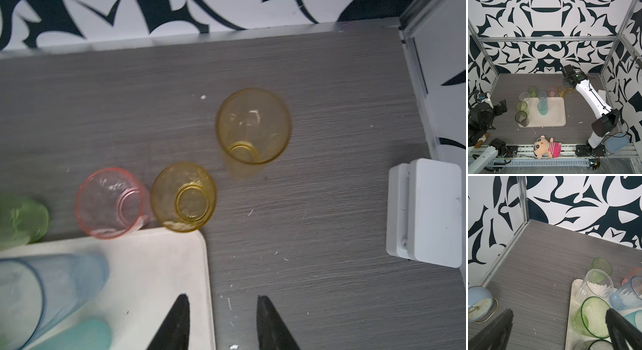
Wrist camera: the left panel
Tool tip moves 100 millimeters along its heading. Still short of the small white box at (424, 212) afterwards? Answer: yes
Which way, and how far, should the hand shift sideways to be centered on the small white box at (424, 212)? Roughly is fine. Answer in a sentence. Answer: For the fingers to line up with the small white box at (424, 212), the hand should shift 11 inches right.
